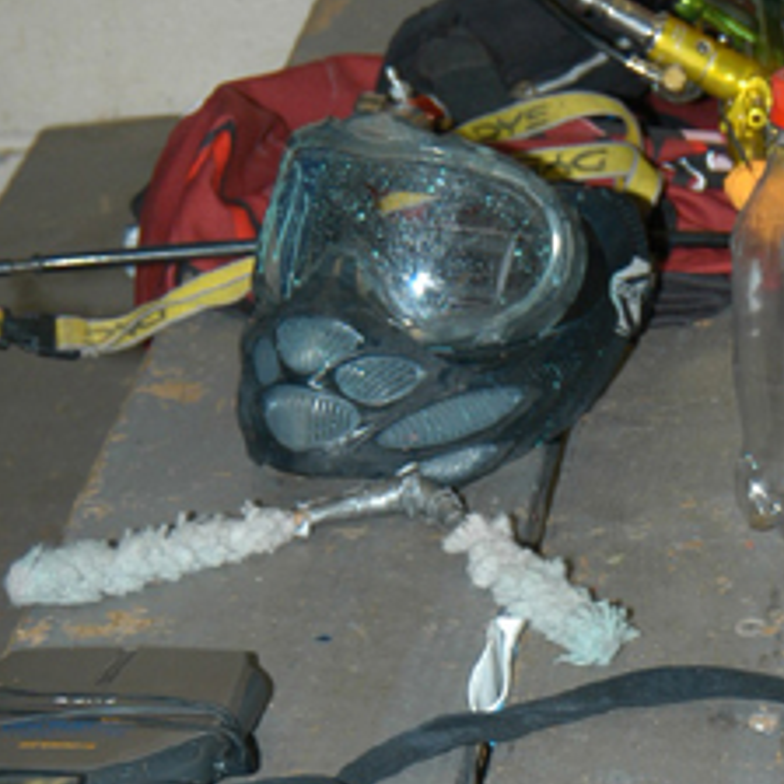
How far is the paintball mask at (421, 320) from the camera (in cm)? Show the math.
Opposite edges: (253, 296), (651, 296)
True span ≈ 20.6 cm
Span in the image = 651 − 253 = 398 px
Focal length ≈ 4150 px
Depth = focal length × true span / span in the image = 4150 × 20.6 / 398 = 214.8 cm
